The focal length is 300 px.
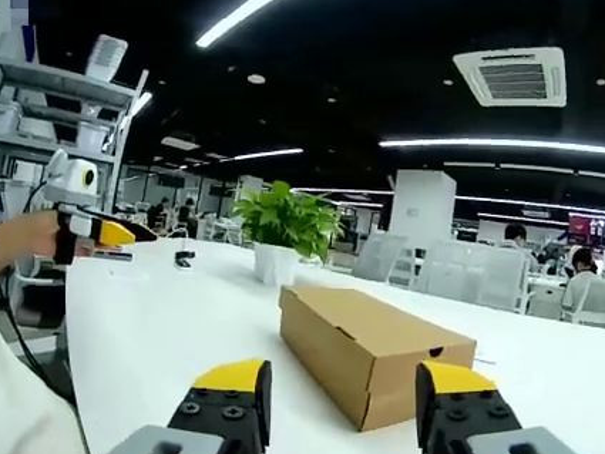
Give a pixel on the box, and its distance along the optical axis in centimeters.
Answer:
[373,345], 27.4 centimeters

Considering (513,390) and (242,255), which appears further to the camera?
(242,255)

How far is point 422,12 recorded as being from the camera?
1775 mm

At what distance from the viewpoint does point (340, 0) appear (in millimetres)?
1887

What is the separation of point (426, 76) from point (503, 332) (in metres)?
2.827

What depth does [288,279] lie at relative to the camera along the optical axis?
981 mm

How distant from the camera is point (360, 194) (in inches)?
214.85

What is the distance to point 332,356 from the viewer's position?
0.322 meters

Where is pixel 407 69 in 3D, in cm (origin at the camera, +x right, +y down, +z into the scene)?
(103.2, -161.7, 260.9)

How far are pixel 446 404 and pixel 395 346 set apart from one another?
8.80 inches

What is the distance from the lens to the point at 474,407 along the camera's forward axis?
0.063m

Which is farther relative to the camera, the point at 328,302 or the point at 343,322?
the point at 328,302

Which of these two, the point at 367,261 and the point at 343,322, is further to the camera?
the point at 367,261

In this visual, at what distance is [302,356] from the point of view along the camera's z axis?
1.342 ft

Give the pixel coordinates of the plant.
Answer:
[288,227]

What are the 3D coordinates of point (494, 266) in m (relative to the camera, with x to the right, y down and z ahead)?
(0.779, 0.164, 1.037)

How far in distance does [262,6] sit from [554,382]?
2.667 metres

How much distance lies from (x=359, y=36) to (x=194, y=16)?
5.305 feet

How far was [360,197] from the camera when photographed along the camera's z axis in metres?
5.456
